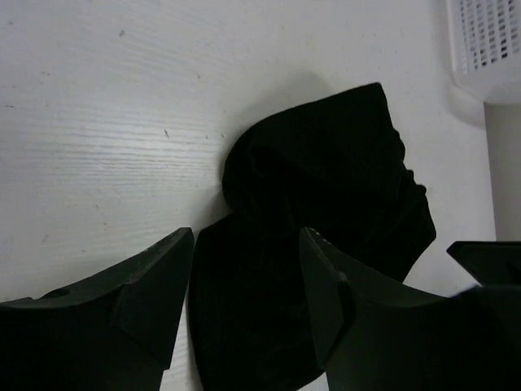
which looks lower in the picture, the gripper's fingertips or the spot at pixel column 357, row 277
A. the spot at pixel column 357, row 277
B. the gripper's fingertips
A

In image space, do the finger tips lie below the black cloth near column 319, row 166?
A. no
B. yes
B

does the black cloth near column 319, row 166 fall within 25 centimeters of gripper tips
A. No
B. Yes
B

